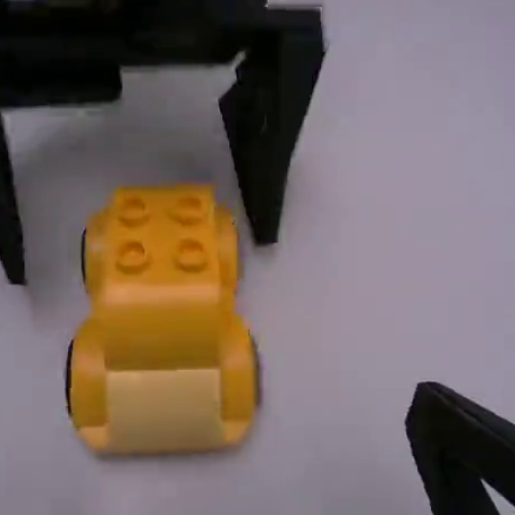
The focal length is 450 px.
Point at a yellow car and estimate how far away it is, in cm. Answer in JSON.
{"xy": [163, 361], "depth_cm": 12.6}
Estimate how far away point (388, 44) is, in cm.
31.2
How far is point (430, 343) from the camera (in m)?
0.179
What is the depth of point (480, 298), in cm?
19.2
